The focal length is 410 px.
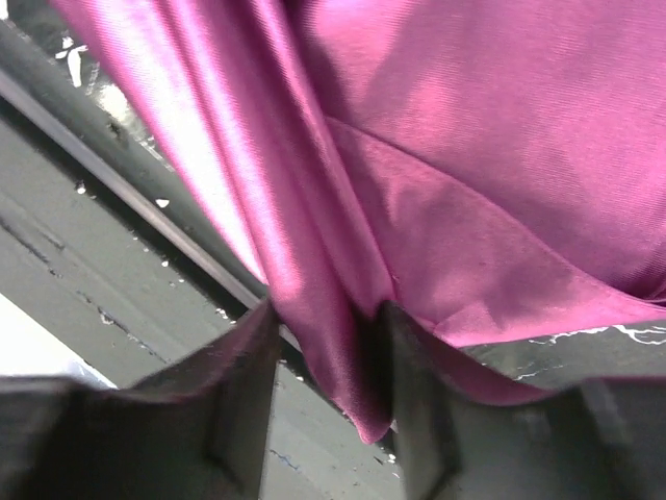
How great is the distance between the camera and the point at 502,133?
11.7 cm

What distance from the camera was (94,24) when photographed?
0.109 m

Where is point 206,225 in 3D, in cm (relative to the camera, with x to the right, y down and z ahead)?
(-6.1, -1.4, 19.1)

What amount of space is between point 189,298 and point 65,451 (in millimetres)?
162

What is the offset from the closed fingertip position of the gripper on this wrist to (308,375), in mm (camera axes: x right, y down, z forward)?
(-12, 40, 51)

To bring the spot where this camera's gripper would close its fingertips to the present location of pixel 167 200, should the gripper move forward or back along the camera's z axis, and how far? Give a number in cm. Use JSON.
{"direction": "forward", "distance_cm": 4.4}

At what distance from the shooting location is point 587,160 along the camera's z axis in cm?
11.3

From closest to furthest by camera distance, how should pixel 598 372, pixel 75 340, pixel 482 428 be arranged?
1. pixel 482 428
2. pixel 598 372
3. pixel 75 340

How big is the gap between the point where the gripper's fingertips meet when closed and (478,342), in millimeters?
56

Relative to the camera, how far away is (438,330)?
0.513 ft

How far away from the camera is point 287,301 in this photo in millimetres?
121

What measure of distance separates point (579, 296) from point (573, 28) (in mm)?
78

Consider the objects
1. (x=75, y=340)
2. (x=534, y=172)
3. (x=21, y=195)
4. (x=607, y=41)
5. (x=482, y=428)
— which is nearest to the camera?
(x=482, y=428)

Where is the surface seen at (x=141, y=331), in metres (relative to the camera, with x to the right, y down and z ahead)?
(-0.105, 0.041, 0.217)

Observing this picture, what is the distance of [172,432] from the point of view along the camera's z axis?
0.181 feet

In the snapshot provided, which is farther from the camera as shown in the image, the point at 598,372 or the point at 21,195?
the point at 21,195

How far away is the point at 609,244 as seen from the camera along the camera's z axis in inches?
4.83

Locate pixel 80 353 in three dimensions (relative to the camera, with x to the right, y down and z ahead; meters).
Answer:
(-0.158, 0.061, 0.249)

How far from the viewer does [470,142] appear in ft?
0.397

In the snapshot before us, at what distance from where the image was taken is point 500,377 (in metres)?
0.080

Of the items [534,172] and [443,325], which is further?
[443,325]

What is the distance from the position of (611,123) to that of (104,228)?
202 mm

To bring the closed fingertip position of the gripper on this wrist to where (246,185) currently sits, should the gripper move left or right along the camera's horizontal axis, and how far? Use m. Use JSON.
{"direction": "left", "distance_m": 0.023}

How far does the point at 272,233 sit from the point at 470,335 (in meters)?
0.085

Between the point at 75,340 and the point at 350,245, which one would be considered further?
the point at 75,340

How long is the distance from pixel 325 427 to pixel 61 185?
173mm

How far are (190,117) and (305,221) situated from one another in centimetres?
4.4
